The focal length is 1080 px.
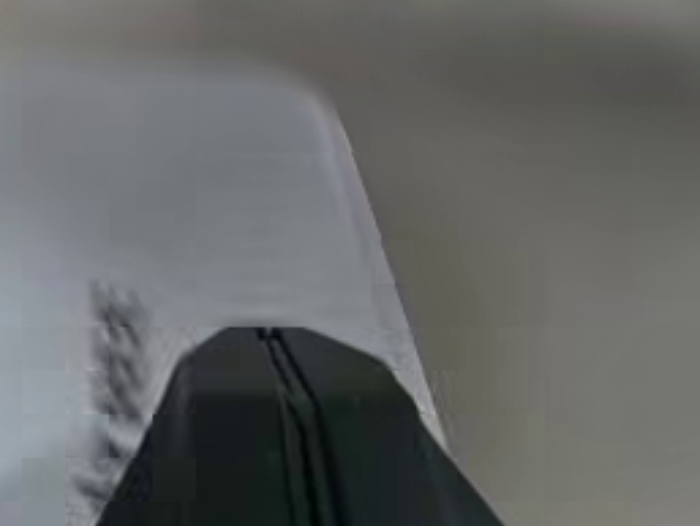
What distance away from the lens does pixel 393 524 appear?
66 mm

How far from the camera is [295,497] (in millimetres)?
67

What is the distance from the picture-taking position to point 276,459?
0.069 meters

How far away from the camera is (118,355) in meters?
0.132

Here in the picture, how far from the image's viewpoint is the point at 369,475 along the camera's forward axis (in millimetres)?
69
